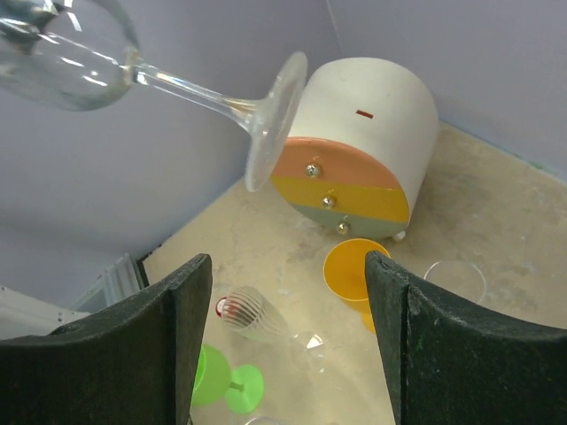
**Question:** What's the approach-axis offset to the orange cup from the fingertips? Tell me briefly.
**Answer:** Something like 15.7 centimetres.

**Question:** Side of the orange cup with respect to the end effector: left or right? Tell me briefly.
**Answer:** Right.

